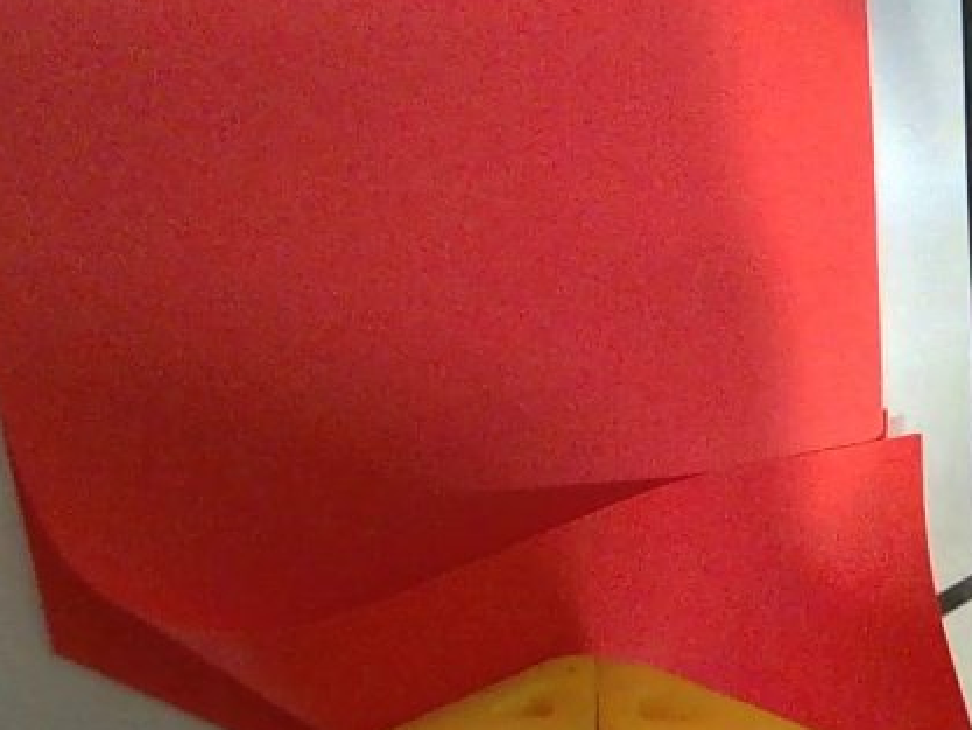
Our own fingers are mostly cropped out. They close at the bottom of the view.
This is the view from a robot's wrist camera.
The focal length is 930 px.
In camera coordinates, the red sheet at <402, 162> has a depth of 7.9 cm.
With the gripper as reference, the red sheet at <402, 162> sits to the left.
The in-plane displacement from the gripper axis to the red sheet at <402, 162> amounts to 1.6 cm to the left and 5.3 cm up.
